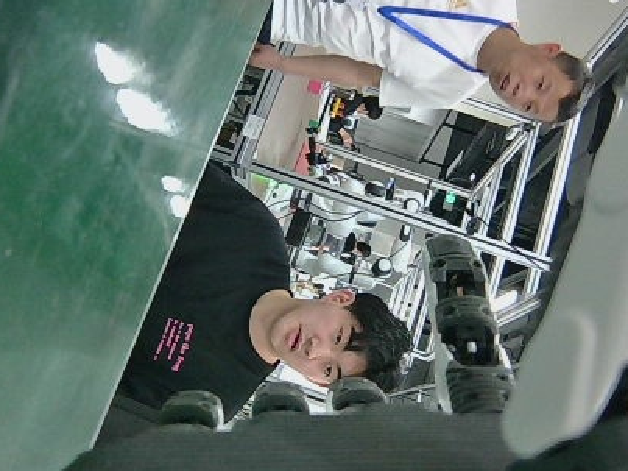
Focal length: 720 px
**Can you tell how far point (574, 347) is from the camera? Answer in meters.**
0.082

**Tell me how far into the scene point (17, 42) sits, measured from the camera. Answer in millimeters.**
133

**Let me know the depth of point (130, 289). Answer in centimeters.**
25.7

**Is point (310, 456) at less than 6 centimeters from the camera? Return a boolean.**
false

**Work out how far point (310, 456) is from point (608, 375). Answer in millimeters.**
40

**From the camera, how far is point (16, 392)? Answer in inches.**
7.3

